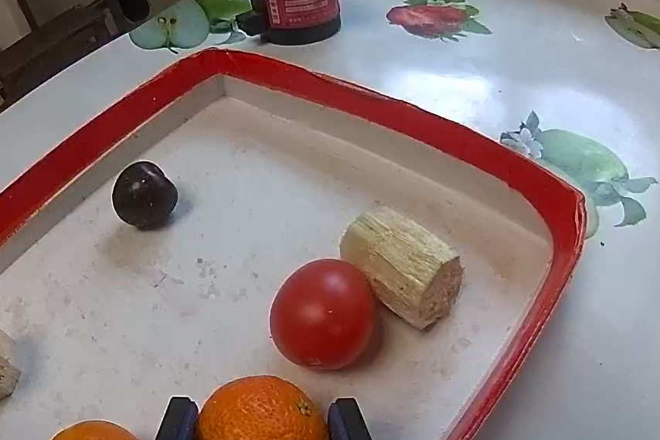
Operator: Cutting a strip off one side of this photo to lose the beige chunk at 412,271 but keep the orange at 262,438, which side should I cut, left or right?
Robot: right
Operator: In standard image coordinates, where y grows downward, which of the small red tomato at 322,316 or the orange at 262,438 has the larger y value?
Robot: the orange
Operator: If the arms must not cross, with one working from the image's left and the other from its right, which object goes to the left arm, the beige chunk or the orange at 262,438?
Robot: the orange
